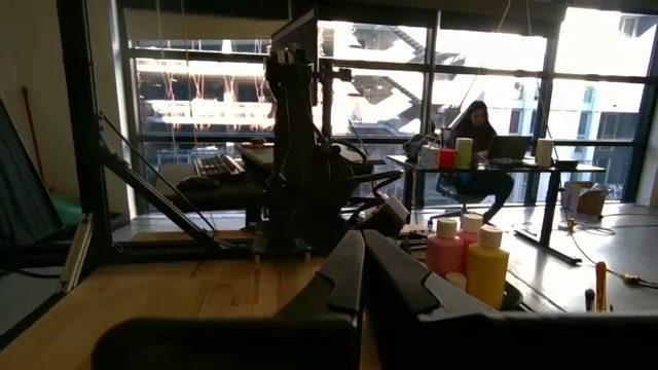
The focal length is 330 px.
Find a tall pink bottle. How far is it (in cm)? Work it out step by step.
Position in the image: (442, 256)
Endpoints: (427, 246), (462, 248)
Size in the image = √((462 − 427)² + (248 − 246)²) = 35 px
Real size ≈ 4.6 cm
Distance = focal length × real size / size in the image = 330 × 4.6 / 35 = 43.4 cm
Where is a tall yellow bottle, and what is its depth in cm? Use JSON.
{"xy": [487, 258], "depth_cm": 42.1}
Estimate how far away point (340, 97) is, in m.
3.56
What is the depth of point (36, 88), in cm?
306.9
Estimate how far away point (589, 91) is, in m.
3.99
